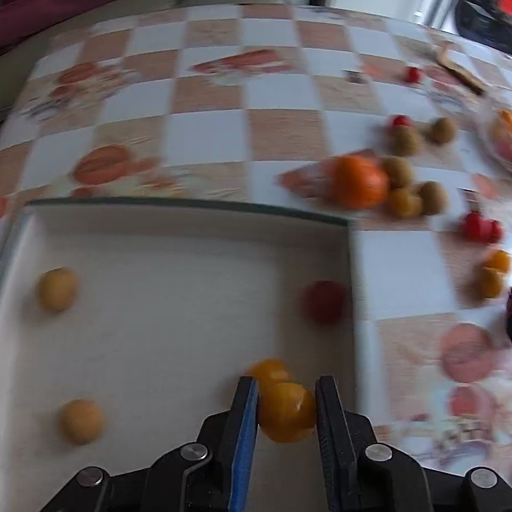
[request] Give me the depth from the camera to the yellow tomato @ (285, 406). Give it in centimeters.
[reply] 11.0
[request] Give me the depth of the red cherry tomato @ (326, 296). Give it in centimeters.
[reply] 19.1
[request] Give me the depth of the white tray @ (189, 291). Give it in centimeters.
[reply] 19.5
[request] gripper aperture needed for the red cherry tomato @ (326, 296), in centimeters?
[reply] 2.5
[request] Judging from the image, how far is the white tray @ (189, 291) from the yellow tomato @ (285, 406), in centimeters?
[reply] 10.9
